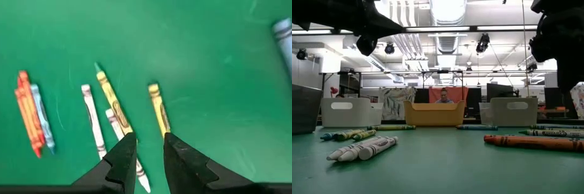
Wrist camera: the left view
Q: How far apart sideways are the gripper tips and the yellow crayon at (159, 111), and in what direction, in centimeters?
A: right: 1.2 cm
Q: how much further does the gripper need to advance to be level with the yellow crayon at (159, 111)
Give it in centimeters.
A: 7.3 cm
